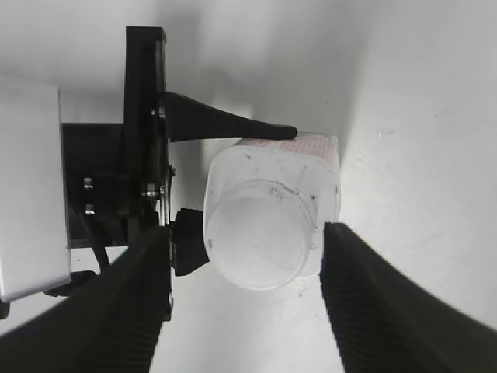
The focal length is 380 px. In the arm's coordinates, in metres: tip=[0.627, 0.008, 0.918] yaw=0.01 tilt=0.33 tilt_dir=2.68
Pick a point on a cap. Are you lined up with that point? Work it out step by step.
Cap: at (258, 235)
Going straight down, the gripper lands at: (261, 227)
Error right in the image: about -0.002 m
Error up in the image: about -0.003 m
Image right, in the arm's axes = (cos(yaw), sin(yaw)) = (cos(0.01), sin(0.01)) = (1.000, 0.010)
Image up, in the arm's axes = (-sin(yaw), cos(yaw)) = (-0.010, 1.000)
Move = error right * image right + error up * image up = -0.002 * (1.000, 0.010) + (-0.003) * (-0.010, 1.000) = (-0.002, -0.003) m
Target = tip + move = (0.627, 0.008) + (-0.002, -0.003) = (0.625, 0.005) m
Distance to move = sqrt((-0.002)^2 + (-0.003)^2) = 0.004 m
Lined up (within 0.02 m)? 0.004 < 0.02, so yes
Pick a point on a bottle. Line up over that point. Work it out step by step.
Bottle: at (300, 158)
Going straight down, the gripper lands at: (261, 227)
Error right in the image: about 0.008 m
Error up in the image: about 0.019 m
Image right, in the arm's axes = (cos(yaw), sin(yaw)) = (cos(0.01), sin(0.01)) = (1.000, 0.010)
Image up, in the arm's axes = (-sin(yaw), cos(yaw)) = (-0.010, 1.000)
Move = error right * image right + error up * image up = 0.008 * (1.000, 0.010) + 0.019 * (-0.010, 1.000) = (0.008, 0.019) m
Target = tip + move = (0.627, 0.008) + (0.008, 0.019) = (0.635, 0.027) m
Distance to move = sqrt(0.008^2 + 0.019^2) = 0.021 m
Lined up to begin with (within 0.02 m)? 0.021 >= 0.02, so no
